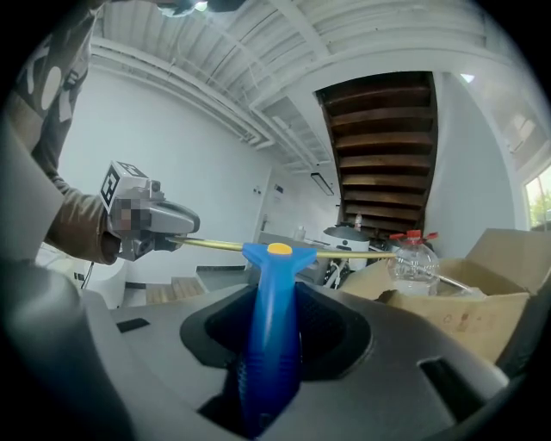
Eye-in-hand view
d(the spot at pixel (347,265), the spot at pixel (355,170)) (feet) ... 4.6
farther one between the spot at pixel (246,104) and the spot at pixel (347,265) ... spot at pixel (246,104)
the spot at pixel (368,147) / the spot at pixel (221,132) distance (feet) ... 6.9
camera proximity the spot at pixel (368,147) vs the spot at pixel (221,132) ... spot at pixel (368,147)
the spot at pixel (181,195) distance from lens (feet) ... 4.9
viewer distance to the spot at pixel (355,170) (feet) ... 5.2
